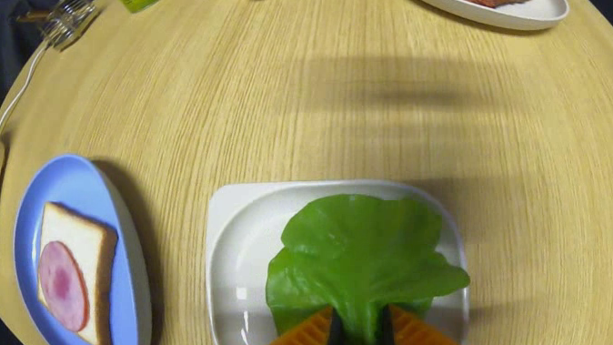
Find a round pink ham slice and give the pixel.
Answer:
(61, 285)

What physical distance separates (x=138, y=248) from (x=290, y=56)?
0.185 metres

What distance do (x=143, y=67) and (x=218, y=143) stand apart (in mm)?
156

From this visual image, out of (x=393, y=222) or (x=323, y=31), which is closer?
(x=393, y=222)

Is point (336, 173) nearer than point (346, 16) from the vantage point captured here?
Yes

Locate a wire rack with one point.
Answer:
[66, 20]

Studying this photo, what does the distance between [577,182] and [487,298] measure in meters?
0.110

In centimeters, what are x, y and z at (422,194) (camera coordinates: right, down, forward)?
(6.3, 1.3, 15.4)

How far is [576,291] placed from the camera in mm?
112

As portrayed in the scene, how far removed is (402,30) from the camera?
0.209m

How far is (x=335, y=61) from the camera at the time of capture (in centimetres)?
20.5

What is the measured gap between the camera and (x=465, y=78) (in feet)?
0.595

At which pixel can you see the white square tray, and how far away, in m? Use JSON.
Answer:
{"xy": [237, 252], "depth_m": 0.161}

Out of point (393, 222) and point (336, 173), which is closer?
point (393, 222)

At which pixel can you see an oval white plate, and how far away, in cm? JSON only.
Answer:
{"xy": [546, 12], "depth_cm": 18.6}

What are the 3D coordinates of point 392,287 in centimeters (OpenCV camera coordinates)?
(3.8, 6.1, 12.4)

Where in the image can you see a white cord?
[15,94]

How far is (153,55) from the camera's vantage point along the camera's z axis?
0.255m

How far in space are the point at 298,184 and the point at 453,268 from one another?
0.320ft

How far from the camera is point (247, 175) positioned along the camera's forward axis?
0.599 ft

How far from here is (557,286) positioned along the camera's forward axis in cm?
11.7

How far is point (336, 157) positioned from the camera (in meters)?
0.175

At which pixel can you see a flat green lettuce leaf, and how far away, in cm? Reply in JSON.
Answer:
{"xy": [355, 252], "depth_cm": 13.6}
